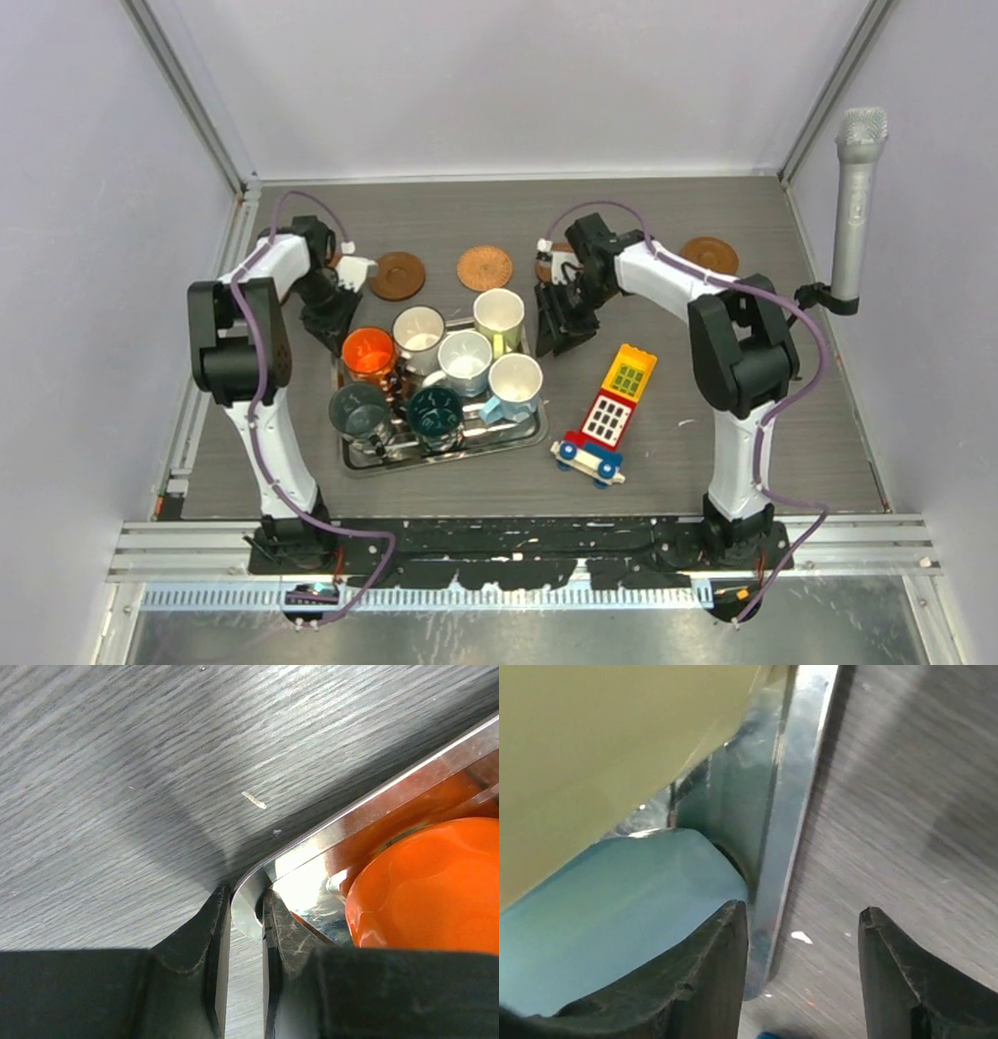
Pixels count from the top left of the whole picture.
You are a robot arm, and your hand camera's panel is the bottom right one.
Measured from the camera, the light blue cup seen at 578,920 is 7.3 inches away.
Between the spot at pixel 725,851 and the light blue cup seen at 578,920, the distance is 2.6 inches.
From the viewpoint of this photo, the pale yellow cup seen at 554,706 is 3.4 inches away.
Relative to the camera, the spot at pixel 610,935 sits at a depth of 7.4 inches.
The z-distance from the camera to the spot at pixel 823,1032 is 10.2 inches.
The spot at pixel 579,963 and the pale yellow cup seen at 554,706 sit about 4.6 inches from each other.
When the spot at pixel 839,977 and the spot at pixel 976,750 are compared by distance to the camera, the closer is the spot at pixel 976,750.
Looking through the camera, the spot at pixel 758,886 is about 8.7 inches away.
